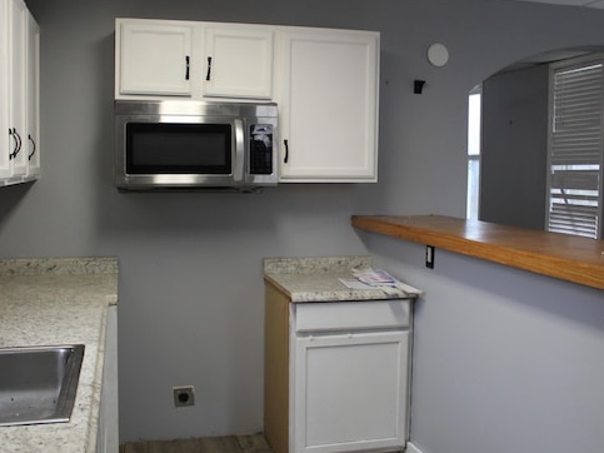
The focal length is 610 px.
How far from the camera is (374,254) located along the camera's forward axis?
11.0ft

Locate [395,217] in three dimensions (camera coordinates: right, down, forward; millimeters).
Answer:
(501, -51, 3291)

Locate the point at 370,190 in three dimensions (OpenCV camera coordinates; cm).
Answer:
(38, -20, 338)

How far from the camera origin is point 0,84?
1929 millimetres

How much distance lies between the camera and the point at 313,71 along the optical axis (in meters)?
2.90

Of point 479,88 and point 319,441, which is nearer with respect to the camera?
point 319,441

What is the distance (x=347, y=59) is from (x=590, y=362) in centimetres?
175

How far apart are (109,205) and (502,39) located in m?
2.35

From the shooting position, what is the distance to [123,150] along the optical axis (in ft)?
8.63

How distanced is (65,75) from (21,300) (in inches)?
45.7

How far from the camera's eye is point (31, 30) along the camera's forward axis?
2.64 metres

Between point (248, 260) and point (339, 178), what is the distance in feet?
2.22

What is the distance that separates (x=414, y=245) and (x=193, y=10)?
1595mm

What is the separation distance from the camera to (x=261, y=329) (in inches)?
129

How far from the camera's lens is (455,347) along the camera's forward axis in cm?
254

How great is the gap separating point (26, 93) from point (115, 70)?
16.4 inches

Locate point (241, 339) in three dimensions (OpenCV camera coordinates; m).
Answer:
(-0.32, 0.60, 3.27)

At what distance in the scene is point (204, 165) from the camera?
2.73 meters

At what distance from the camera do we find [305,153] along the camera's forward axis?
2.93m

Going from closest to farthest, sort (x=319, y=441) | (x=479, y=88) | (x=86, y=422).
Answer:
(x=86, y=422) → (x=319, y=441) → (x=479, y=88)

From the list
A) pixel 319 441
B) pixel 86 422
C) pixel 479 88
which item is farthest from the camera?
pixel 479 88

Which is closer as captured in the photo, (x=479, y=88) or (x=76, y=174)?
(x=76, y=174)

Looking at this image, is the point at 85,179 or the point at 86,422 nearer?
the point at 86,422
